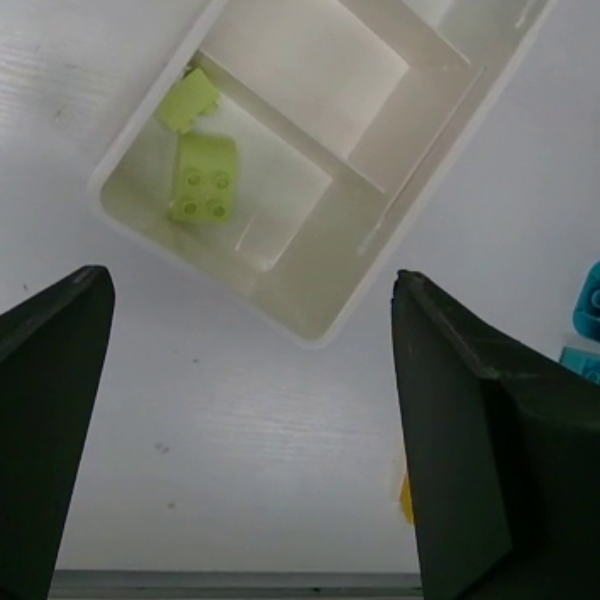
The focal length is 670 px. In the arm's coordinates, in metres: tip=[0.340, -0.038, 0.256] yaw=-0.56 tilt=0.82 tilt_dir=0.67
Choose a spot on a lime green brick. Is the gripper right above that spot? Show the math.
Lime green brick: at (205, 173)
Where the gripper would land: (127, 198)
Offset right in the picture ≈ 0.046 m
Offset up in the picture ≈ 0.010 m
Picture right, in the arm's axes = (cos(yaw), sin(yaw)) = (cos(-0.56), sin(-0.56)) = (0.847, -0.531)
Picture up, in the arm's axes = (-sin(yaw), cos(yaw)) = (0.531, 0.847)
Move = offset right · picture right + offset up · picture up = 0.046 · (0.847, -0.531) + 0.010 · (0.531, 0.847) = (0.044, -0.016) m
Goal = tip + move = (0.340, -0.038) + (0.044, -0.016) = (0.384, -0.054) m
Distance to move = √(0.044² + (-0.016)²) = 0.047 m
Lined up (within 0.02 m)? 0.047 ≥ 0.02, so no
